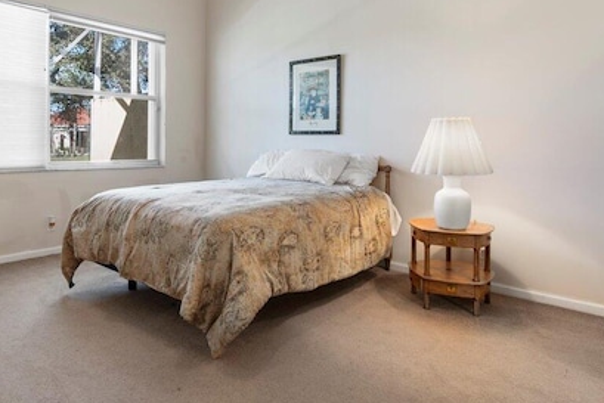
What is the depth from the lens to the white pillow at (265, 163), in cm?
403.1
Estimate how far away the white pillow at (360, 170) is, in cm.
339.1
